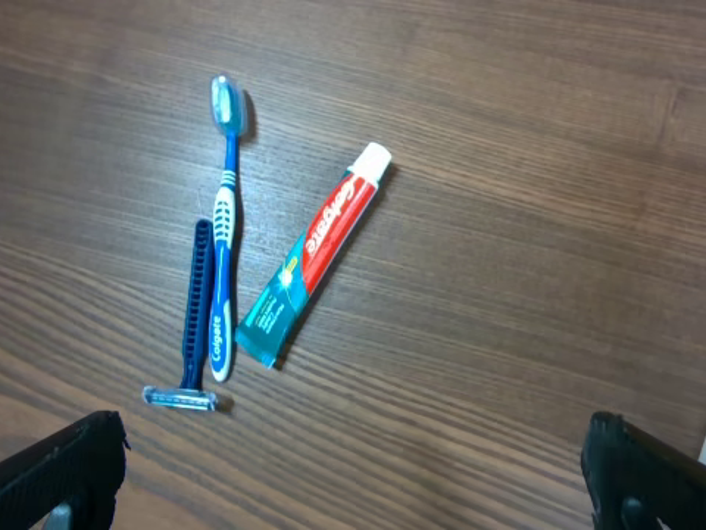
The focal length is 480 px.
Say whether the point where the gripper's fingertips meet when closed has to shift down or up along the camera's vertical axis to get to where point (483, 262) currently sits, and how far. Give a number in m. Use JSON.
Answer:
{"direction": "up", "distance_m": 0.035}

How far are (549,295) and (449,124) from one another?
0.121m

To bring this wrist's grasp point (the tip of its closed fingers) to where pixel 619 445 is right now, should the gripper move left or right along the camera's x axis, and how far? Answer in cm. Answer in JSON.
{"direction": "right", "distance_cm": 4.7}

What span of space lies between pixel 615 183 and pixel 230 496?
0.293 m

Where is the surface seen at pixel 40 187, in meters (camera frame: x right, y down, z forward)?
(-0.214, -0.053, 0.326)

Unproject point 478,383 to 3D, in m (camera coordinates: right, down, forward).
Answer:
(0.072, 0.068, 0.272)

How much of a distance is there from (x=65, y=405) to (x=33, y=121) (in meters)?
0.198

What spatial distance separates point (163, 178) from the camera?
12.44 inches

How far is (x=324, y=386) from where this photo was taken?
282 mm

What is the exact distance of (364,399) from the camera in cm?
27.9

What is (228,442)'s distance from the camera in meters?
0.284

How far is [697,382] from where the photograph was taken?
0.848ft

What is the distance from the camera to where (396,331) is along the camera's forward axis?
0.282 meters

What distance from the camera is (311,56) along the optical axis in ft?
1.043

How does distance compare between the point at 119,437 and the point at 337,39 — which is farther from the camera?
the point at 337,39

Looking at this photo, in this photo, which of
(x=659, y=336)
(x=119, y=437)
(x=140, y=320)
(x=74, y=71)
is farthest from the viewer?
(x=74, y=71)

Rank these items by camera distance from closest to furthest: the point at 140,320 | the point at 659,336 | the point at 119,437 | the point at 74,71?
1. the point at 119,437
2. the point at 659,336
3. the point at 140,320
4. the point at 74,71

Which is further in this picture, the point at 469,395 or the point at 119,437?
the point at 469,395

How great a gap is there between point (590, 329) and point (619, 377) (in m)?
0.030

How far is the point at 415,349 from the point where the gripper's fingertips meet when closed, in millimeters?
189

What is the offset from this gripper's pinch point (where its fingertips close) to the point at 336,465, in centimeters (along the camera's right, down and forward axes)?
(-0.9, 8.2, 17.9)

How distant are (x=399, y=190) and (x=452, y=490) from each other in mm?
177

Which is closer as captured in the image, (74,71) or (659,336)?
(659,336)

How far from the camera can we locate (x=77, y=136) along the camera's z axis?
32.9 centimetres

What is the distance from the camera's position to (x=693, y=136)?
0.280m

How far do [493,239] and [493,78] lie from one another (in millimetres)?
104

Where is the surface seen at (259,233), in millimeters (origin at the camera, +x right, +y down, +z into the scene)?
(-59, -20, 302)
